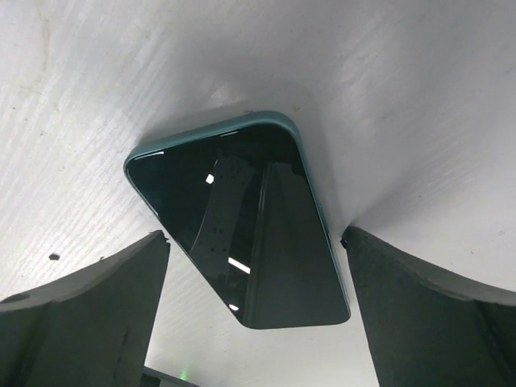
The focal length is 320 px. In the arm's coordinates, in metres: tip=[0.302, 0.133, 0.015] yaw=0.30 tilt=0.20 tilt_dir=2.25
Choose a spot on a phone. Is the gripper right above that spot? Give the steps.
Phone: at (226, 185)
Spot straight below the gripper: (256, 234)
Offset right in the picture ≈ -0.011 m
Offset up in the picture ≈ 0.033 m
Picture right, in the arm's axes = (cos(yaw), sin(yaw)) = (cos(0.30), sin(0.30)) = (0.955, 0.296)
Picture up, in the arm's axes = (-sin(yaw), cos(yaw)) = (-0.296, 0.955)
Move = offset right × picture right + offset up × picture up = -0.011 × (0.955, 0.296) + 0.033 × (-0.296, 0.955) = (-0.020, 0.028) m
Goal = tip + move = (0.302, 0.133) + (-0.020, 0.028) = (0.282, 0.161) m
Distance to move = √((-0.020)² + 0.028²) = 0.034 m
Lined up (within 0.02 m)? 0.034 ≥ 0.02, so no
